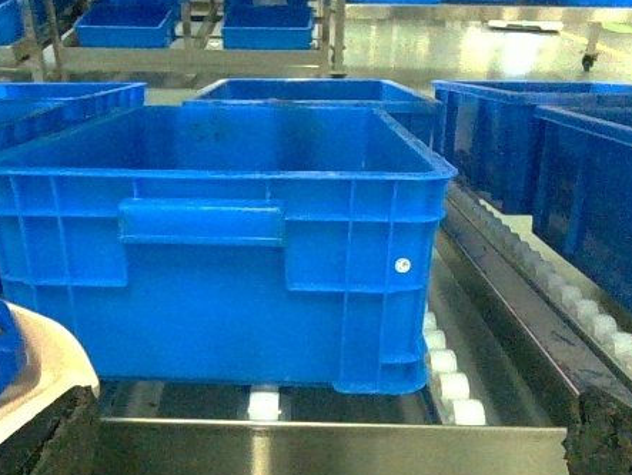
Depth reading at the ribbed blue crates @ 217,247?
37.1 centimeters
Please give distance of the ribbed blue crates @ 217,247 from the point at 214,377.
10.5 centimeters
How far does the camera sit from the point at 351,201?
36.2 centimeters
